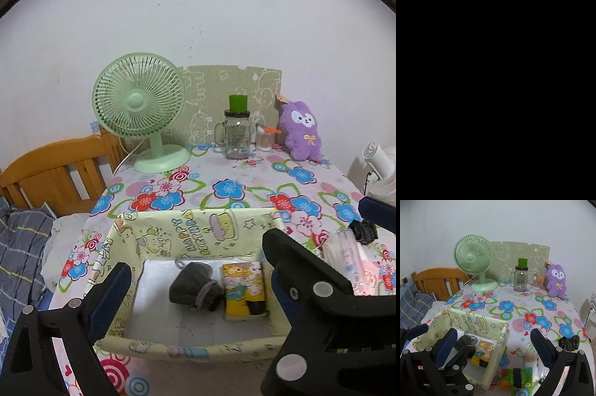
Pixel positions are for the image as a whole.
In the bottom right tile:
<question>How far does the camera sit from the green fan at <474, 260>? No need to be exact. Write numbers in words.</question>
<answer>Forty centimetres.</answer>
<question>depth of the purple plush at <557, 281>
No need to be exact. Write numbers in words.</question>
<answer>Forty-six centimetres.</answer>
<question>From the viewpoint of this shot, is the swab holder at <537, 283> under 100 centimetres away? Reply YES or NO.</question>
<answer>YES.</answer>
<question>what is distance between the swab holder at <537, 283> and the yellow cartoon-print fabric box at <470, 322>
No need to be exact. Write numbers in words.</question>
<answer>Forty-seven centimetres.</answer>
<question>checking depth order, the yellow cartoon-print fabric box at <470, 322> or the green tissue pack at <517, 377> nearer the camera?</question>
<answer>The green tissue pack.</answer>
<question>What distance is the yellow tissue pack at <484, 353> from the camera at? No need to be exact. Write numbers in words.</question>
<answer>Twenty centimetres.</answer>
